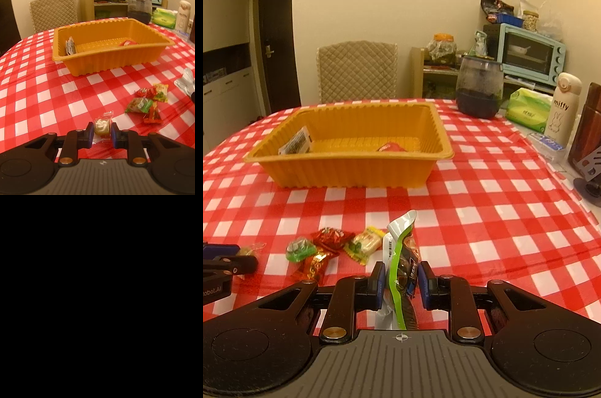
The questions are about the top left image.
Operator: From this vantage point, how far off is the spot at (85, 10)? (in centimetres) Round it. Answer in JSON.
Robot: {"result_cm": 102}
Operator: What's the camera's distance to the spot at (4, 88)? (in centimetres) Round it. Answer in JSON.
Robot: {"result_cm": 25}
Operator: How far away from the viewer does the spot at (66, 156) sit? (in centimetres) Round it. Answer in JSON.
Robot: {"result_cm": 6}
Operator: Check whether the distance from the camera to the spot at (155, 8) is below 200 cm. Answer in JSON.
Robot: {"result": true}
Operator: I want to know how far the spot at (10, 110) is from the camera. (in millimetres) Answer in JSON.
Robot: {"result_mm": 210}
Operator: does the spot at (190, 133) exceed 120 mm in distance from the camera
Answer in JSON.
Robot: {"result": true}
